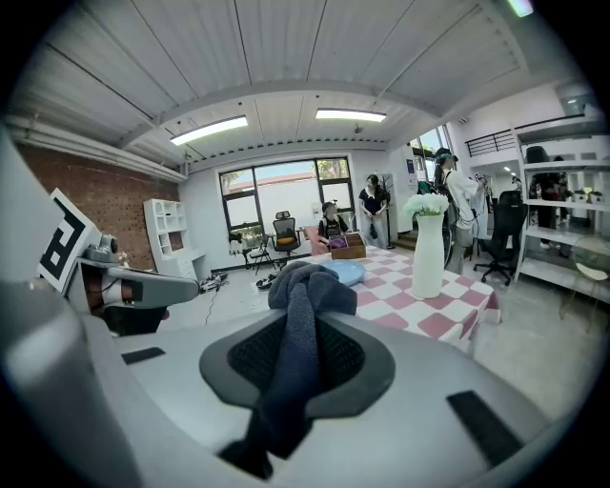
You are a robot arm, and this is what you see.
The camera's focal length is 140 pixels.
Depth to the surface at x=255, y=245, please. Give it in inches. About 142.8 in
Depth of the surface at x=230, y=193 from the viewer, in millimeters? About 3408 mm
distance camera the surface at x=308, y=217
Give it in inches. About 145.9 in
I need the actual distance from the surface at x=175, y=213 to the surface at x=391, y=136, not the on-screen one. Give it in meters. About 5.789 m
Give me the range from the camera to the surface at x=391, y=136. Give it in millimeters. About 3076 mm
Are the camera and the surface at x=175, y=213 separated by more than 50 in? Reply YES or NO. YES
